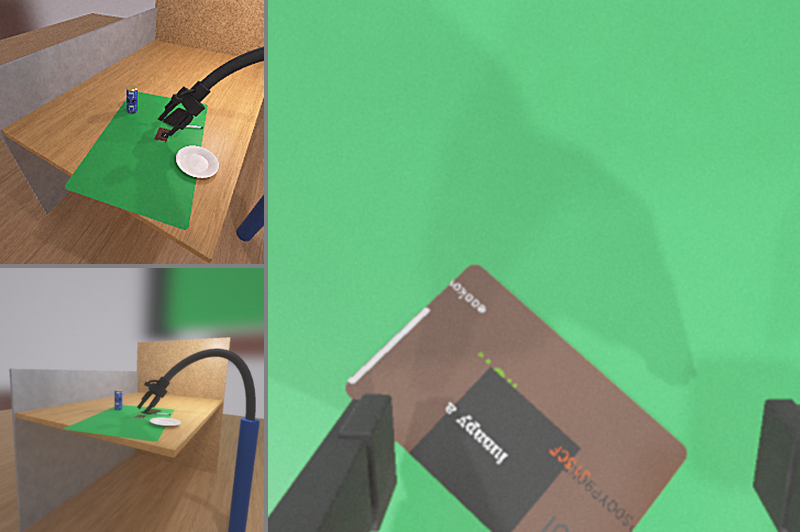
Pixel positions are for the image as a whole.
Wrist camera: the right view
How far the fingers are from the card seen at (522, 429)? roughly 3.2 centimetres
